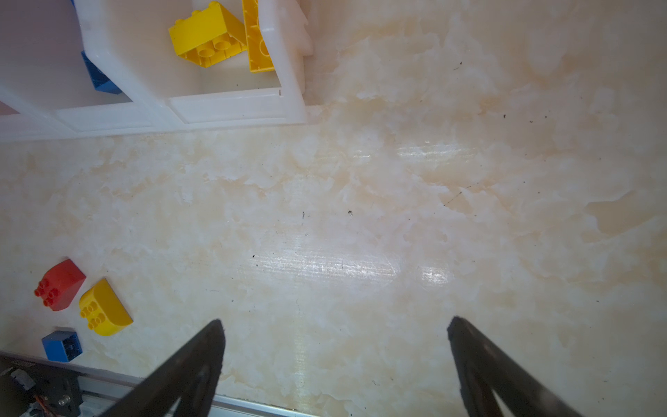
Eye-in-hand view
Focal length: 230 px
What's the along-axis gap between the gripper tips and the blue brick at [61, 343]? 5.5 inches or so.
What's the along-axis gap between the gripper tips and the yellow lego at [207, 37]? 5.8 inches or so.
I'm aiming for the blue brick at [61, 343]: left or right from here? Going by the photo, left.
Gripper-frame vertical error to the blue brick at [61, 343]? Shift 8.4 inches down.
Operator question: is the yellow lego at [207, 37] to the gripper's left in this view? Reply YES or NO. YES
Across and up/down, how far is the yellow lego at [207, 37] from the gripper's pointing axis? You'd move 3.7 inches left and 4.4 inches up.
